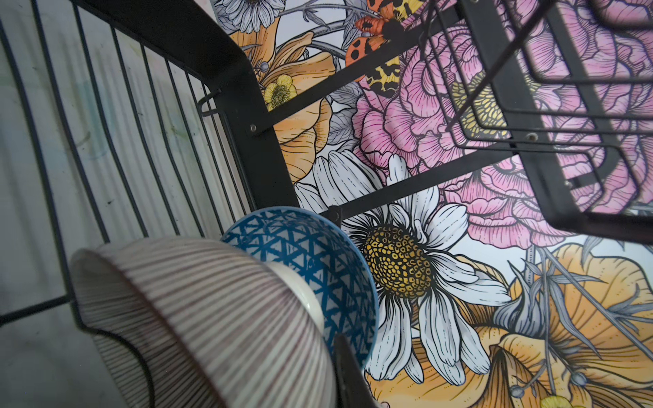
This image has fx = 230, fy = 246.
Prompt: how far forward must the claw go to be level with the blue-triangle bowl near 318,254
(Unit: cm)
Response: Something like 8.8 centimeters.

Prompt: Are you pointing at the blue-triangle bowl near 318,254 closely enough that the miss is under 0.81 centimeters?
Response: no

